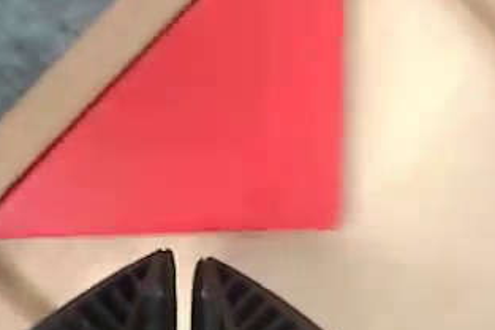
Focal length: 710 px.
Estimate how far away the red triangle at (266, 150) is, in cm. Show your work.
Physical span ~ 4.9 cm
Edge pixels: (153, 41), (336, 218)
Span in pixels = sqrt((336 - 153)**2 + (218 - 41)**2) = 255 px
Distance = focal length * physical span / span in pixels = 710 * 4.9 / 255 = 13.6 cm
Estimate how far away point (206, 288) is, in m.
0.116
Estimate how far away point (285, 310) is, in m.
0.110
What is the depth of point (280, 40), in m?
0.136
